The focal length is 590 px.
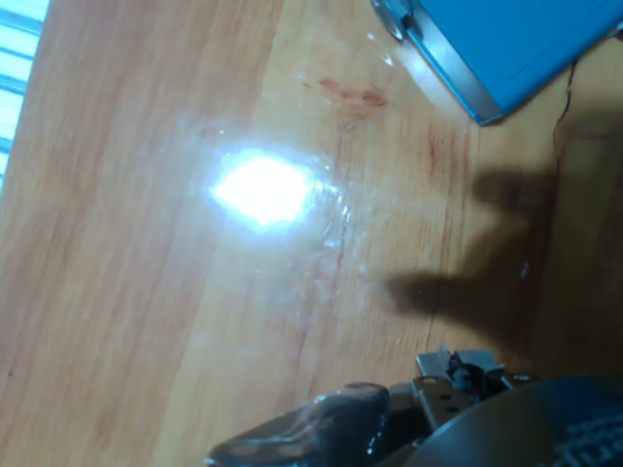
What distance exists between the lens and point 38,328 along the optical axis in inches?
18.15

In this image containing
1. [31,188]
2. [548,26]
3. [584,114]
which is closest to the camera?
[548,26]

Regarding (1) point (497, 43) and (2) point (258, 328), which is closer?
(1) point (497, 43)

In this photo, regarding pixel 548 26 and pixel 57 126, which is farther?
pixel 57 126

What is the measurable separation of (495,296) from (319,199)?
0.152m

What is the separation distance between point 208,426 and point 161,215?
6.47 inches

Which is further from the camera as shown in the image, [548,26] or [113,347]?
[113,347]

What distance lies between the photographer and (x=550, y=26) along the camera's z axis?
0.350m

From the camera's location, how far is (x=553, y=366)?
437 mm

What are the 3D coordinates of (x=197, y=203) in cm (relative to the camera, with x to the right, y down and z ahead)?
(-8.5, -2.3, 44.8)

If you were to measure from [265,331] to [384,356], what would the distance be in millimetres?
93

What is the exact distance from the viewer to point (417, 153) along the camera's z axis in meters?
0.434

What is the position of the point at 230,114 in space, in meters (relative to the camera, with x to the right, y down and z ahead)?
(-0.060, -0.088, 0.441)

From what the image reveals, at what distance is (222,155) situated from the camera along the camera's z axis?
0.444 m

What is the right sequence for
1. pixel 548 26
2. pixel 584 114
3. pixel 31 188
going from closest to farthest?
pixel 548 26, pixel 584 114, pixel 31 188

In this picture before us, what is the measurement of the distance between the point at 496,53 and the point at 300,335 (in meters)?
0.243

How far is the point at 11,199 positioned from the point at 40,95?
8.0 centimetres

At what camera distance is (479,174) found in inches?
16.99

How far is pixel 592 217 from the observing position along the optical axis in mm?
428

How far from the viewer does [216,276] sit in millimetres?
451

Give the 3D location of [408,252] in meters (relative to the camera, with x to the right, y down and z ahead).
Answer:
(0.073, 0.014, 0.439)

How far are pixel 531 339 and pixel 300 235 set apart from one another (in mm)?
193

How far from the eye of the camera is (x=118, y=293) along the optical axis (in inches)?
17.95
